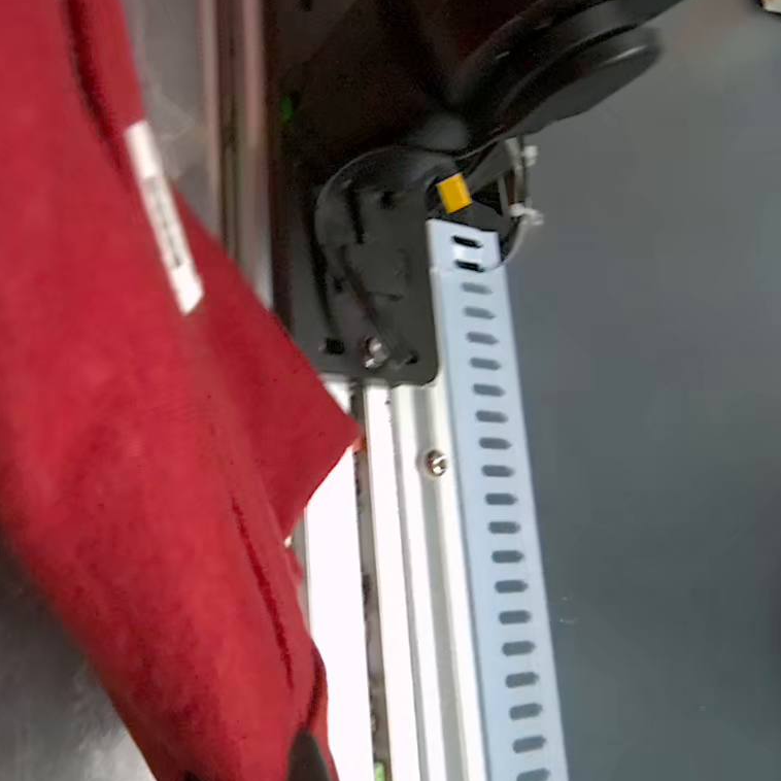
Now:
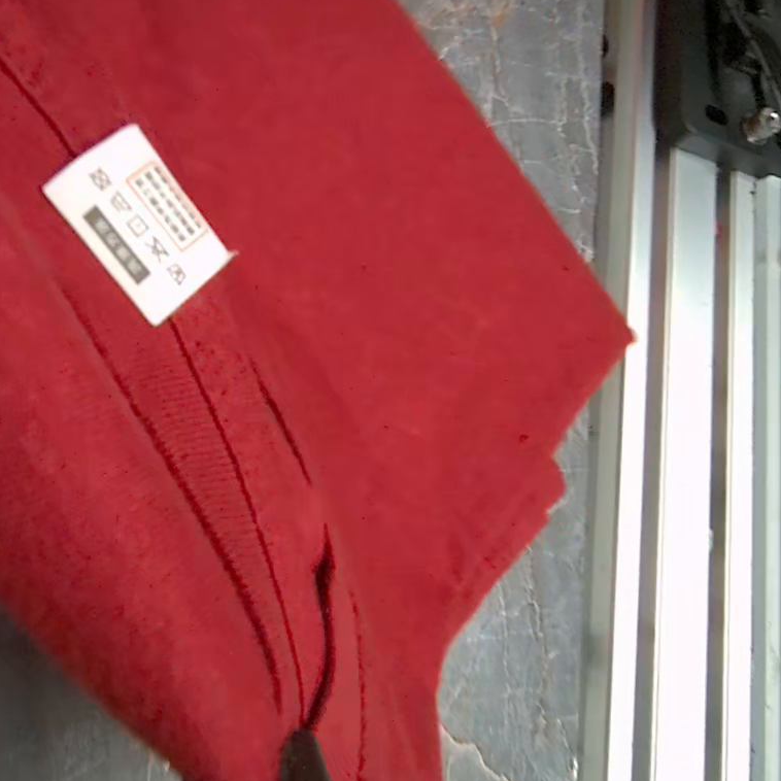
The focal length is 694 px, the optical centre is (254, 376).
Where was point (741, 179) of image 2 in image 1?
[374, 391]
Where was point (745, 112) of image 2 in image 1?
[361, 338]
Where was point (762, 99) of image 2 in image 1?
[374, 324]
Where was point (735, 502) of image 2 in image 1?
[394, 732]
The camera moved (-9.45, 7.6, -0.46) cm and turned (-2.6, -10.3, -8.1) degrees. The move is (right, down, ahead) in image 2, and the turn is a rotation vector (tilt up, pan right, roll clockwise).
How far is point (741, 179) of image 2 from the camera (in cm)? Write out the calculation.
In image 1: (374, 391)
Lens distortion: small, but non-square pixels can throw off triangulation
Estimated depth ≈ 27.2 cm
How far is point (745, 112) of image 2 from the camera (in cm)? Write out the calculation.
In image 1: (361, 338)
Lens distortion: small, but non-square pixels can throw off triangulation
Estimated depth ≈ 26.3 cm
